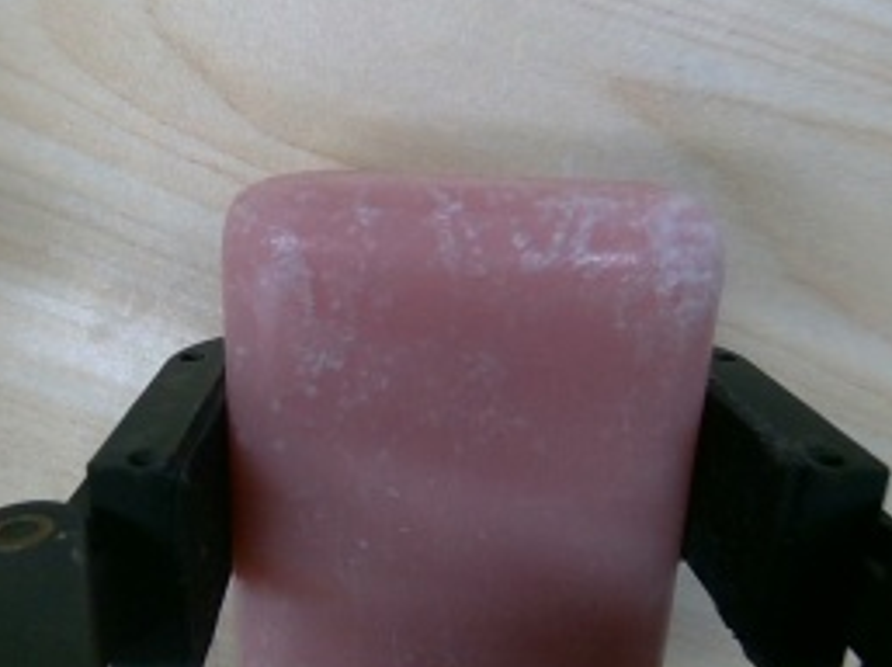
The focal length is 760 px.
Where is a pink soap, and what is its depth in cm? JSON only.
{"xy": [470, 317], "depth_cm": 7.3}
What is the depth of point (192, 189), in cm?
10.9
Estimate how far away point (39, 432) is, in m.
0.12
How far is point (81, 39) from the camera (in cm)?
10.4
